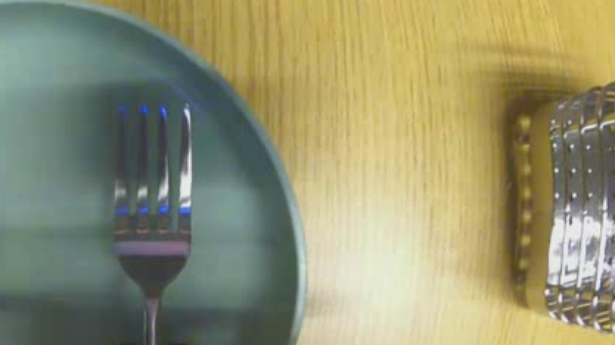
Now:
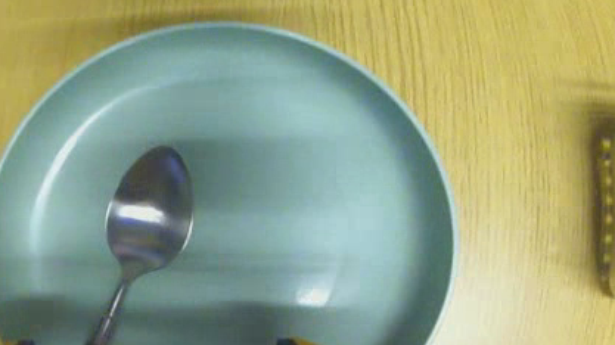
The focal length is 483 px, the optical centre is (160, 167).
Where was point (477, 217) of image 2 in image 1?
[349, 218]
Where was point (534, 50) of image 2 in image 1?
[432, 10]
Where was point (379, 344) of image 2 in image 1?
out of view
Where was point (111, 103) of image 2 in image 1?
out of view
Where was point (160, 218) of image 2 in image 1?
out of view
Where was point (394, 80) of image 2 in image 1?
[240, 52]
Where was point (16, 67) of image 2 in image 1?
out of view
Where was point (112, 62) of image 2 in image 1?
out of view
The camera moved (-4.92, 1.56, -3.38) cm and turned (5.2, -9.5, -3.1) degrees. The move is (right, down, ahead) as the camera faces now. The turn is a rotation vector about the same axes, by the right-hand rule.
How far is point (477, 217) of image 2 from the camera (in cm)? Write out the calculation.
In image 1: (349, 218)
Lens distortion: too large to triangulate
Depth ~ 18.5 cm
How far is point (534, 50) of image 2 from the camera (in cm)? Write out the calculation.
In image 1: (432, 10)
Lens distortion: too large to triangulate
Depth ~ 19.0 cm
